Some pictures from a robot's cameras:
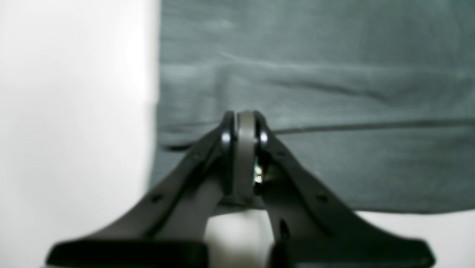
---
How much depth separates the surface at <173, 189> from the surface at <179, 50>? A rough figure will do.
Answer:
8 cm.
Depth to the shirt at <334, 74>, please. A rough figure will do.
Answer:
15 cm.
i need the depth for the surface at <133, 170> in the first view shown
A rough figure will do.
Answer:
15 cm.
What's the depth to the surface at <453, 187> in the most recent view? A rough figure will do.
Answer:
15 cm.
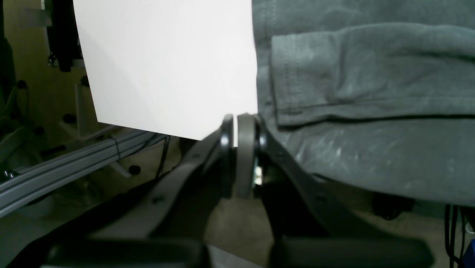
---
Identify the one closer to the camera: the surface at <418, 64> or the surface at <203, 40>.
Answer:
The surface at <418, 64>.
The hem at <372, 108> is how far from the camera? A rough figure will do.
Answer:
14 cm.
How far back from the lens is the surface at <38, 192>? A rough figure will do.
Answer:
45 cm.
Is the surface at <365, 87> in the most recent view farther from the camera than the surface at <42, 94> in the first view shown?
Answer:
Nope.
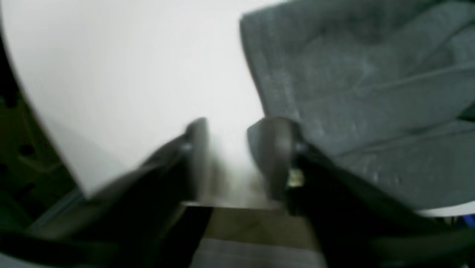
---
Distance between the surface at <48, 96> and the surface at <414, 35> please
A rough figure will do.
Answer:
28 cm.
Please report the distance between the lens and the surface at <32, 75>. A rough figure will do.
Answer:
17 cm.
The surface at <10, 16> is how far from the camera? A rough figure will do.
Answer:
15 cm.
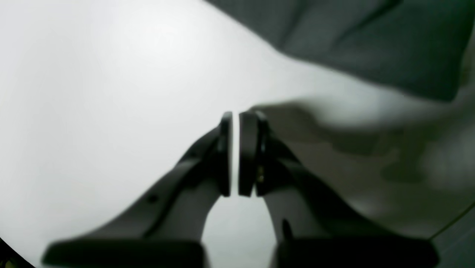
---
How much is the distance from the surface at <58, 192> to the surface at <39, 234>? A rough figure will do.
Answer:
11 cm.
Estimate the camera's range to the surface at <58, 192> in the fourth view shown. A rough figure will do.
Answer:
19 cm.
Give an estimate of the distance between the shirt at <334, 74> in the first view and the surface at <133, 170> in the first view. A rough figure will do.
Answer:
16 cm.
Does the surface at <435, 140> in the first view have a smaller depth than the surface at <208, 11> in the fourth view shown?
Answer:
Nope.
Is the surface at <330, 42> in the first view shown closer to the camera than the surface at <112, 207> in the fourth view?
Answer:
Yep.
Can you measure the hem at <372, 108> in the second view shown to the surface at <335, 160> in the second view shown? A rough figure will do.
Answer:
4 cm.
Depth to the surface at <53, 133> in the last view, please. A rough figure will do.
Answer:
15 cm.
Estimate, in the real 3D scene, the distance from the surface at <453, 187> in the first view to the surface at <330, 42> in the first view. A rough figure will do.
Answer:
14 cm.
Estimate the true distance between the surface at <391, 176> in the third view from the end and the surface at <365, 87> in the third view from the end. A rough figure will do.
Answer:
7 cm.
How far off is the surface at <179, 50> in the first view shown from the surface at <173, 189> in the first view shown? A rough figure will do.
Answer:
12 cm.
